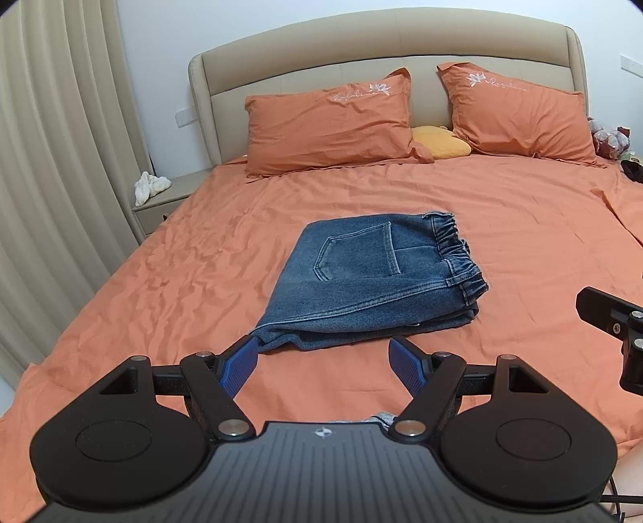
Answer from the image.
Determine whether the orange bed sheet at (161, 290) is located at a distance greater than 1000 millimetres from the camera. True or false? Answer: False
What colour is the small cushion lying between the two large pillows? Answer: Yellow
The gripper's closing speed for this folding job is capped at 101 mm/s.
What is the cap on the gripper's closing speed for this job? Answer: The gripper's closing speed is capped at 101 mm/s.
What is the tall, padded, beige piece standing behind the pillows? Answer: A headboard
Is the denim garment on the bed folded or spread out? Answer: The denim garment is folded.
